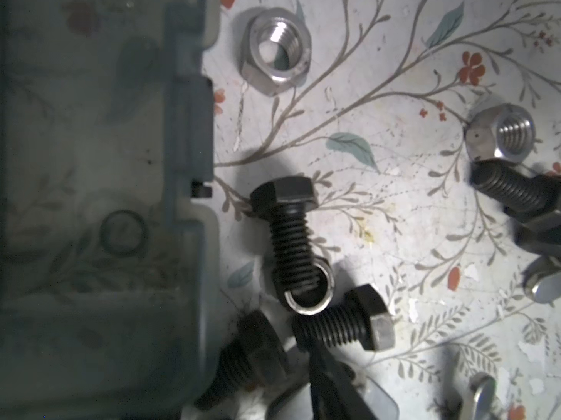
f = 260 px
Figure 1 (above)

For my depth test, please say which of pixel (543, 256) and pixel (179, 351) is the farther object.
pixel (543, 256)
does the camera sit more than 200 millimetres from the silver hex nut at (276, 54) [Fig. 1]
no
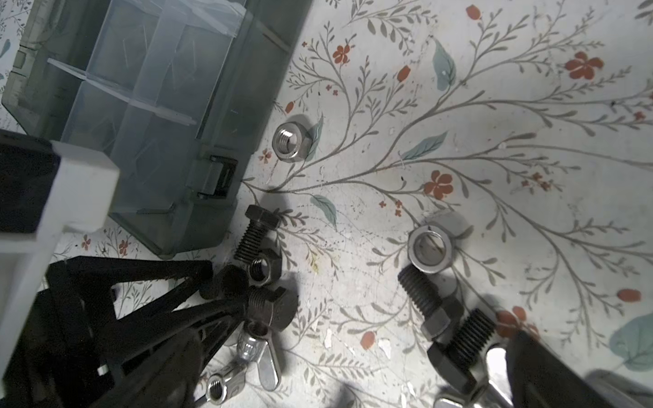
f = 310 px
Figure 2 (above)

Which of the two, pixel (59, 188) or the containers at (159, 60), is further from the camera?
the containers at (159, 60)
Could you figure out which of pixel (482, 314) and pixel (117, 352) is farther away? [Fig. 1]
pixel (482, 314)
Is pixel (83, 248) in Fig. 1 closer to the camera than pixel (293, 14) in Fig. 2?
yes
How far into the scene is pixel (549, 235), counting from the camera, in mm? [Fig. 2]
approx. 144 millimetres
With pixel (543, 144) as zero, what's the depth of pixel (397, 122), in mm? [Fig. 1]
approx. -30 millimetres
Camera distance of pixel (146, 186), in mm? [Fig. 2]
approx. 243 millimetres
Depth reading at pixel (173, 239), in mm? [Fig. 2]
approx. 201 millimetres
